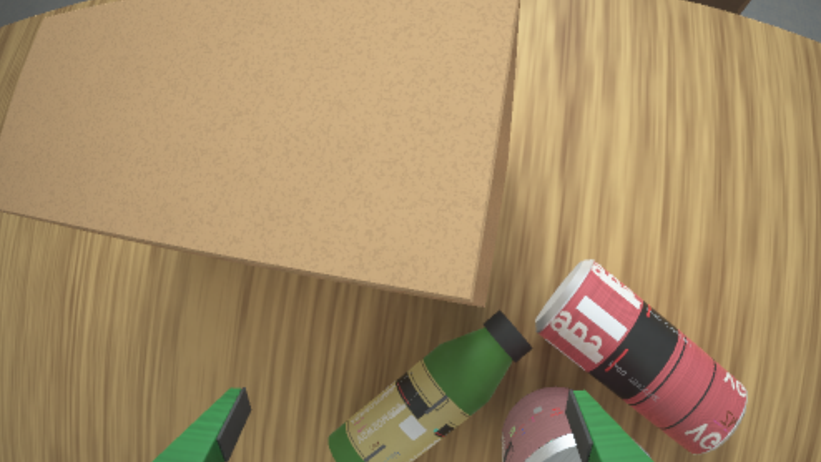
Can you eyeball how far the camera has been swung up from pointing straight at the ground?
14°
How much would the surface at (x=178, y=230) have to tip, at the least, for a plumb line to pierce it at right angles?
0°
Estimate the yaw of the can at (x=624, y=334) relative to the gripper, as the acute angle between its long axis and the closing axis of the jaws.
39°
